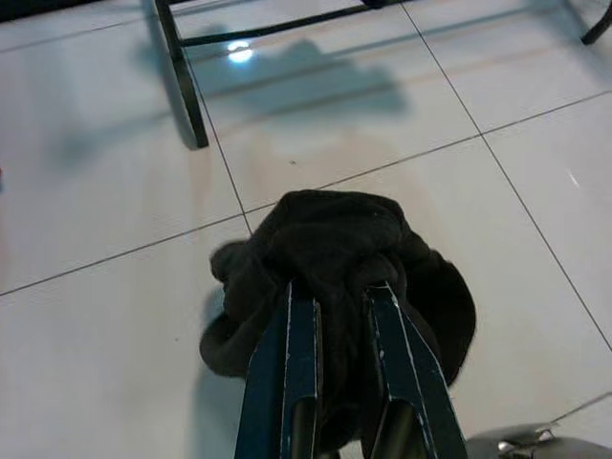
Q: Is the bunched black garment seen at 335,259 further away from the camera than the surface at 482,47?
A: nope
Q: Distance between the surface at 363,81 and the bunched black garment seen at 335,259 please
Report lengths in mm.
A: 931 millimetres
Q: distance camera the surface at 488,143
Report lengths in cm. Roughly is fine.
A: 92 centimetres
